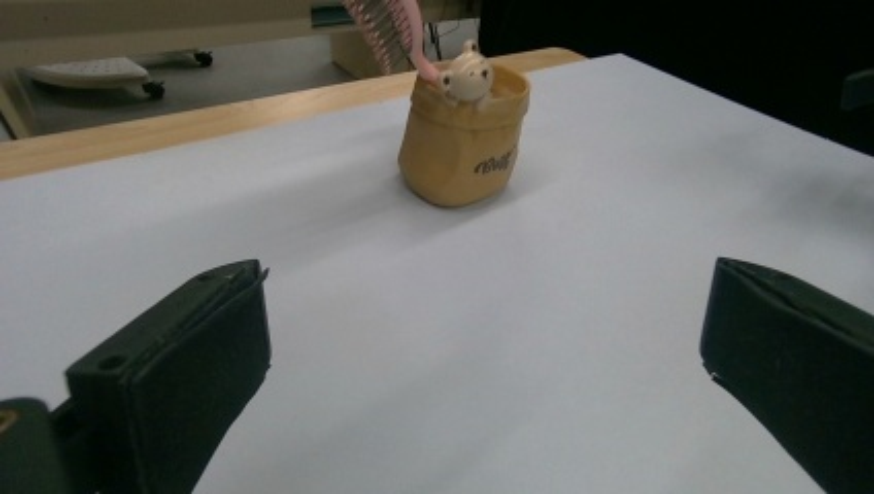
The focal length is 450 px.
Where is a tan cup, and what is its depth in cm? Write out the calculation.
Position in the image: (460, 147)
Edges: (408, 122), (518, 145)
Span in pixels = sqrt((518 - 408)^2 + (145 - 122)^2) = 112 px
Real span: about 7.6 cm
Distance = focal length * real span / span in pixels = 450 * 7.6 / 112 = 30.5 cm
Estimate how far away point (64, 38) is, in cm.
106.3
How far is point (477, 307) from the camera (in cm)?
24.7
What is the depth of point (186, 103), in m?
1.61
